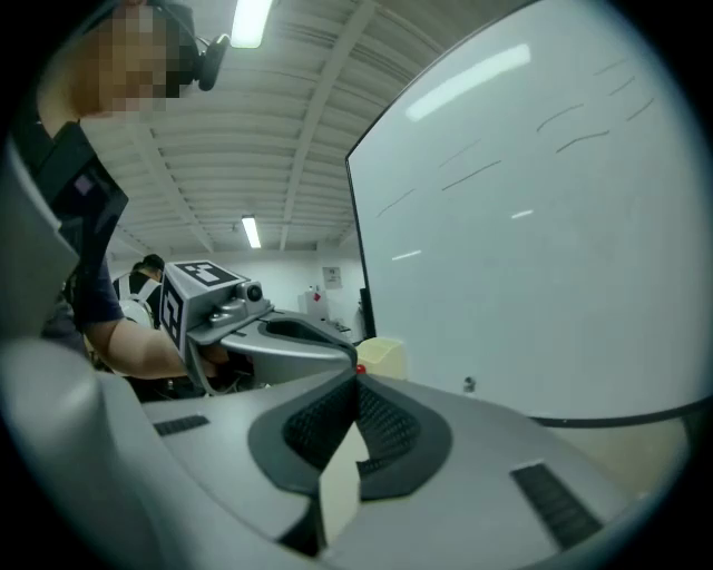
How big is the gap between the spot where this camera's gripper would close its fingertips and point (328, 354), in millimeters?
20

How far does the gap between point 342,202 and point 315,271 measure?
1715mm

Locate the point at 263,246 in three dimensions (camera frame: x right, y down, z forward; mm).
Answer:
(-2047, -761, 3388)

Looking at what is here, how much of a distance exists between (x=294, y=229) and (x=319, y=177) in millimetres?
1458

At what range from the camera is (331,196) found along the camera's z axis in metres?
2.497

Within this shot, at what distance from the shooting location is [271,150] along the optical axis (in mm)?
1444

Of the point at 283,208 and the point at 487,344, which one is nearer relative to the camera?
the point at 487,344

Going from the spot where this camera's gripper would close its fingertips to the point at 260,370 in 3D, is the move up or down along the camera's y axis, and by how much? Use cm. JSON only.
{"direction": "down", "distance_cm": 2.0}

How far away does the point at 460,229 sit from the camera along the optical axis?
319 millimetres

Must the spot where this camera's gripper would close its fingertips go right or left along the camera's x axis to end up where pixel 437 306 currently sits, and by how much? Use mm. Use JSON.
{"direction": "right", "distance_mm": 201}

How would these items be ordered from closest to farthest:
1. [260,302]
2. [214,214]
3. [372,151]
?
1. [260,302]
2. [372,151]
3. [214,214]

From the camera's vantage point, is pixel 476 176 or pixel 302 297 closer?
pixel 476 176

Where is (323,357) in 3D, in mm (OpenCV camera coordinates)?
(-24, 58, 117)

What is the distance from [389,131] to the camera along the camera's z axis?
45.6 centimetres

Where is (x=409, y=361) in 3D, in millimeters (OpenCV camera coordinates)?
(153, 231, 442)

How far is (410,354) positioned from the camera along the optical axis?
440mm

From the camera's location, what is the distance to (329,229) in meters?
3.547

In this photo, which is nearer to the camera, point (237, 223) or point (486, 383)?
point (486, 383)

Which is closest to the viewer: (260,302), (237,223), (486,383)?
(260,302)

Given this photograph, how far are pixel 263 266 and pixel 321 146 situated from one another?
2678 millimetres

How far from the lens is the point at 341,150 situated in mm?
1671

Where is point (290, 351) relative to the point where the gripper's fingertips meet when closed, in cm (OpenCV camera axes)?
(-4.3, 0.1, 1.1)

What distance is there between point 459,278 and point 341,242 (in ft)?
12.516

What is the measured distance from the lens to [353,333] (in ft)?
12.563

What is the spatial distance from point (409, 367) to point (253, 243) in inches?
118.42

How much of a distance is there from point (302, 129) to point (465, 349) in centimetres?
195.9

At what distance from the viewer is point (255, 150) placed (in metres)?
1.381
